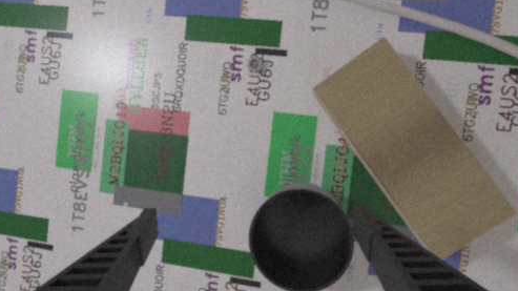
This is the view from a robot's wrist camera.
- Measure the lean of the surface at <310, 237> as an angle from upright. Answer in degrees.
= 90
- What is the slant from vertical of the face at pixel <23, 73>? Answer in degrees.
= 90
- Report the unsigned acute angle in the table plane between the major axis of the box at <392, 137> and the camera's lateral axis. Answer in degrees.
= 55
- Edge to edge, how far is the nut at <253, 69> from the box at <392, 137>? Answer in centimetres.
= 4
